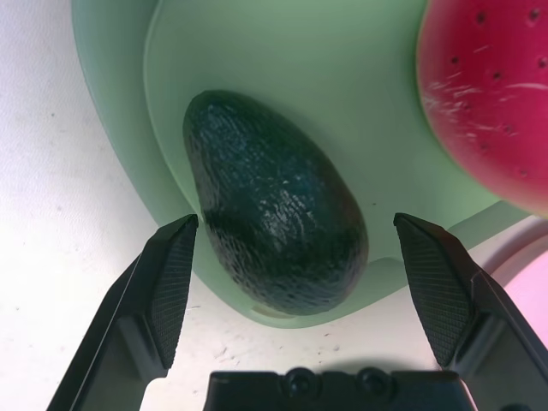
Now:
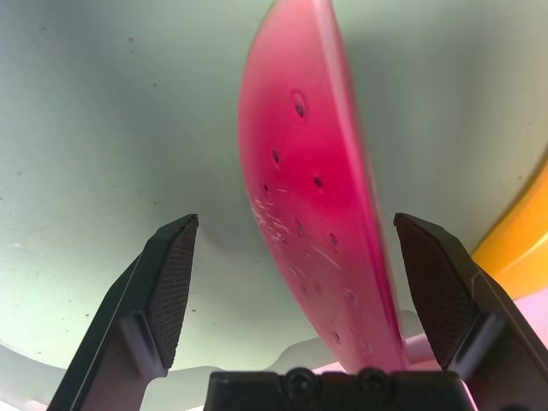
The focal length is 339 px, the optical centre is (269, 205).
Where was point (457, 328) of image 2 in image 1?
on the gripper
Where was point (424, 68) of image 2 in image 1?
out of view
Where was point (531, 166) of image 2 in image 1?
out of view
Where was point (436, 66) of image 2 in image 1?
out of view
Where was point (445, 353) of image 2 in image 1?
on the gripper
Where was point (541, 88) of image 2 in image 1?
out of view
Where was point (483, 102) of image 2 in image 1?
out of view
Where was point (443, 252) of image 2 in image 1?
on the gripper
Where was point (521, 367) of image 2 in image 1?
on the gripper
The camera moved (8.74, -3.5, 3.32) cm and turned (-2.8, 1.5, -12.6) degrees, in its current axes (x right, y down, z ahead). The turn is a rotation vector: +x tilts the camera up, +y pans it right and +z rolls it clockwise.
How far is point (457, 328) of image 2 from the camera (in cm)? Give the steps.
Same point in image 1: it moves with the camera, so can't triangulate
Depth by eye ≈ 8.1 cm
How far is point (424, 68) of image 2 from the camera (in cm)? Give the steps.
Same point in image 1: out of view, so can't triangulate
Depth by eye ≈ 13.0 cm
